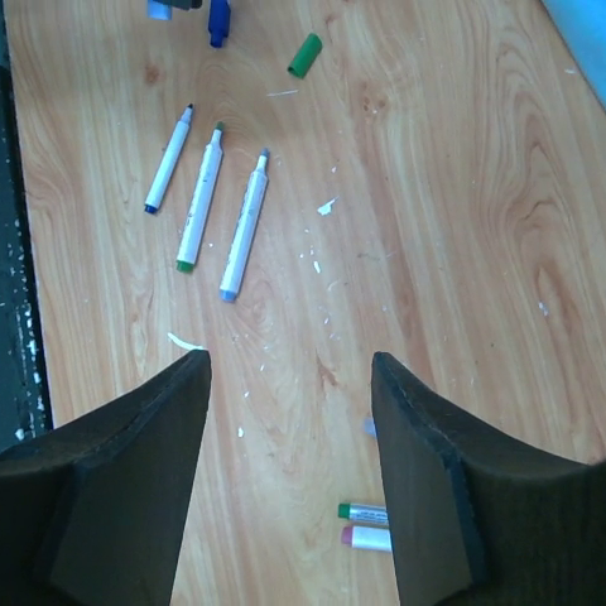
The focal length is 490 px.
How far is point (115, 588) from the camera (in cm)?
8.0
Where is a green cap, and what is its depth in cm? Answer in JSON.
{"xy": [298, 68], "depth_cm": 35.3}
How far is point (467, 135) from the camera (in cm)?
34.0
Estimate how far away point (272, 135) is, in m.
0.358
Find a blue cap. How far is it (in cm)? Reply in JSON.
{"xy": [220, 34], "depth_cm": 36.2}
